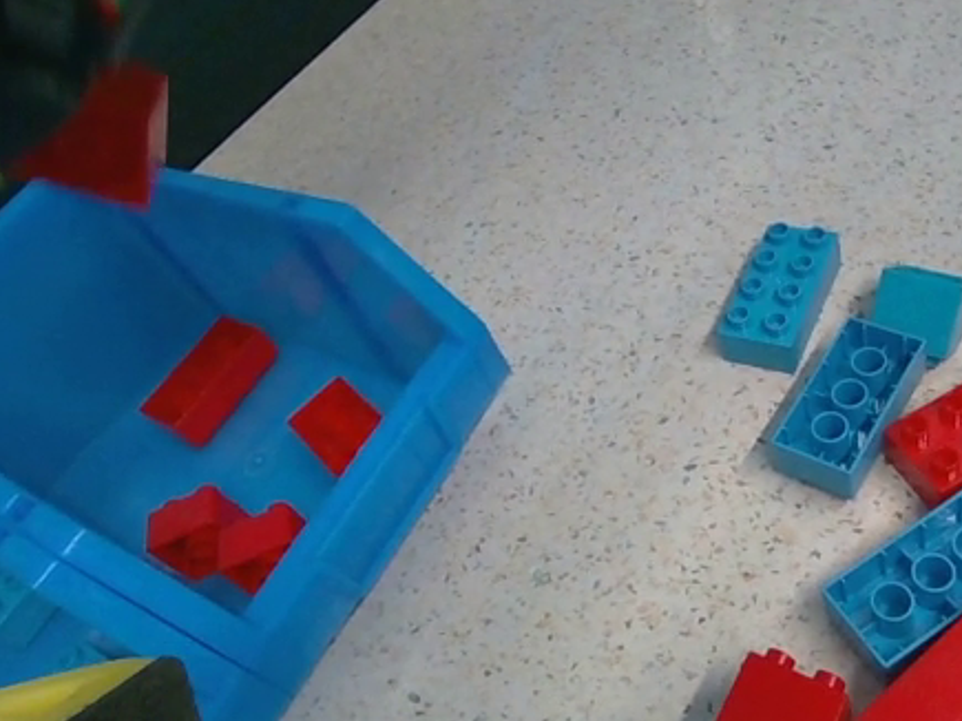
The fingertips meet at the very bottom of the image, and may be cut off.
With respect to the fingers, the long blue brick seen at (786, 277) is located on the right.
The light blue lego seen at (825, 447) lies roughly nine inches from the fingertips.
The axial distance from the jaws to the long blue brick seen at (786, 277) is eleven inches.
